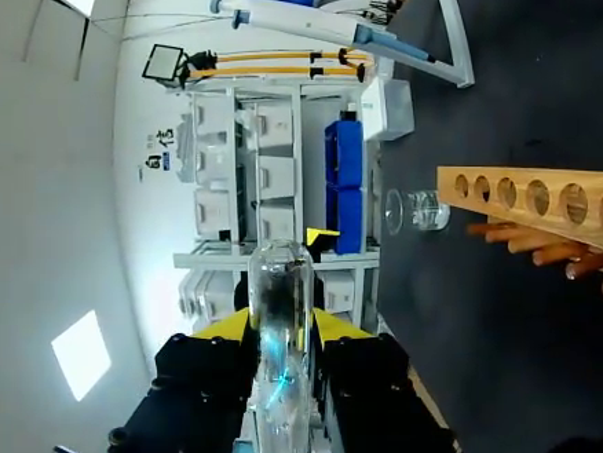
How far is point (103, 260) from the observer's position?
2130 millimetres

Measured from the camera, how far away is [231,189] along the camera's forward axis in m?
1.80

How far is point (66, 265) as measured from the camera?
1.62 m

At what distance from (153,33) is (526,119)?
117.19 inches

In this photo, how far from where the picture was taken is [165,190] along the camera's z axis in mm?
2324

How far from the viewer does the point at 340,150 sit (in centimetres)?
169.8

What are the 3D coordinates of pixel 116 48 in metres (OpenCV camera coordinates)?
(-1.761, -1.681, 1.970)

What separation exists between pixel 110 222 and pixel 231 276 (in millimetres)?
1278

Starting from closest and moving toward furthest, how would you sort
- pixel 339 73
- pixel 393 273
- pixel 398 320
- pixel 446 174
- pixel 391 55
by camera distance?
1. pixel 446 174
2. pixel 391 55
3. pixel 398 320
4. pixel 393 273
5. pixel 339 73

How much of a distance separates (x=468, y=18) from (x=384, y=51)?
0.14m

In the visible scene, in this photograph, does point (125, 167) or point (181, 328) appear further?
point (181, 328)

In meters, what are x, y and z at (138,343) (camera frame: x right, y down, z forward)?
(-1.728, 1.302, 2.597)

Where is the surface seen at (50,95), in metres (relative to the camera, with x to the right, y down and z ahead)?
(-1.734, -0.876, 1.283)

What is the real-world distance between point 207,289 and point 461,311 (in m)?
1.89

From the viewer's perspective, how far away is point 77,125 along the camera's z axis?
5.480 ft

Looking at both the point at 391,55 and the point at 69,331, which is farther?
the point at 69,331

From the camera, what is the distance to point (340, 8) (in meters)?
2.03

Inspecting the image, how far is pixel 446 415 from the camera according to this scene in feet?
1.11

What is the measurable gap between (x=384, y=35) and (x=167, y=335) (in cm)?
307.5

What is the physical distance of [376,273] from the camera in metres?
2.13

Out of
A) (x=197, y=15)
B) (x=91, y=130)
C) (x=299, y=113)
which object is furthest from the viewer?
(x=197, y=15)

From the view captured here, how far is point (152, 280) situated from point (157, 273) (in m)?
0.10

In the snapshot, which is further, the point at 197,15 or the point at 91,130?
the point at 197,15
